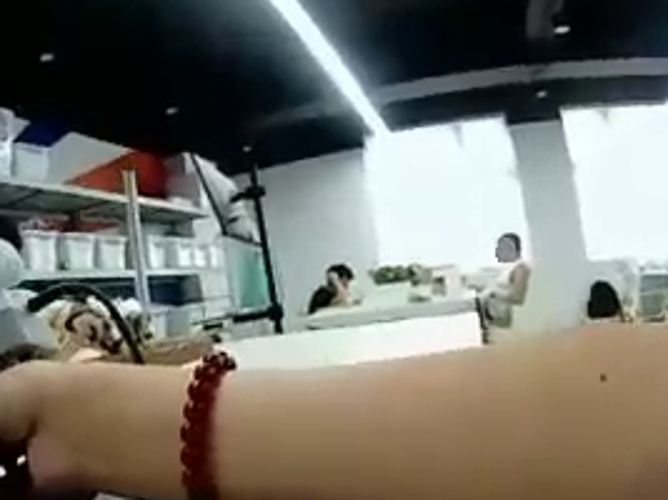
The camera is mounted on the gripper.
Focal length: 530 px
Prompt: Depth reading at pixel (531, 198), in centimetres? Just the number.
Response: 540.5

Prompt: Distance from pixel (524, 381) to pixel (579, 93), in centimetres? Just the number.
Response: 588.6

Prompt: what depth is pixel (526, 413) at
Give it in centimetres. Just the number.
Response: 15.2

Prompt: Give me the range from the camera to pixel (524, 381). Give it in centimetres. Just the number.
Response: 15.8

